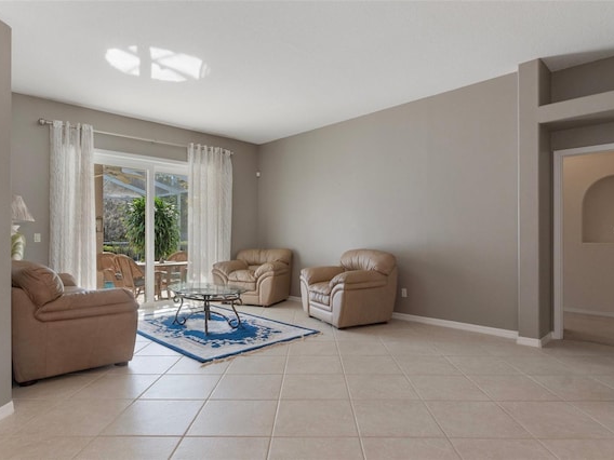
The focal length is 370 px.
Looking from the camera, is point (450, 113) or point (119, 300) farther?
point (450, 113)

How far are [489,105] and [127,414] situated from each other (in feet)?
15.1

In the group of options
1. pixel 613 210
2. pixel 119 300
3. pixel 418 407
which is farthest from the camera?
pixel 613 210

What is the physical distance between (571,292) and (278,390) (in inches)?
204

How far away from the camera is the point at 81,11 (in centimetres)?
284

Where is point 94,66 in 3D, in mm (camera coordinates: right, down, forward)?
(-2192, -1690, 3792)

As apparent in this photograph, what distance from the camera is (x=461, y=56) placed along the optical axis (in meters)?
3.64

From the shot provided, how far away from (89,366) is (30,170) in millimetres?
2955

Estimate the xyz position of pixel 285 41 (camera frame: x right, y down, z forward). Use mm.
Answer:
(-190, -1699, 3314)

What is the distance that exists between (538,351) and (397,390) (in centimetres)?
184

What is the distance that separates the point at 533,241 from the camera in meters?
3.77

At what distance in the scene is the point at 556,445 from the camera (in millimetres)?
2016

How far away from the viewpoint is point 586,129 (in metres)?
3.86

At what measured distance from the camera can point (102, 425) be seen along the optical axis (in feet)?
7.28

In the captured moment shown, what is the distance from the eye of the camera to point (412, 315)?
16.1 ft

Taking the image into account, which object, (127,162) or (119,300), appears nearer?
(119,300)

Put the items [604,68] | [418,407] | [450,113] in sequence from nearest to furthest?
[418,407] → [604,68] → [450,113]

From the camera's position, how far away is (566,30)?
320 cm

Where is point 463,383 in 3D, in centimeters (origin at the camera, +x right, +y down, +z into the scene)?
(120, 119, 284)

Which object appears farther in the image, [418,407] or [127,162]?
[127,162]

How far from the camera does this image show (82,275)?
4.87m

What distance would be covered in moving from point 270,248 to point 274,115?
2533 millimetres

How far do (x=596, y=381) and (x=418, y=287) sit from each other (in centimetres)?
216
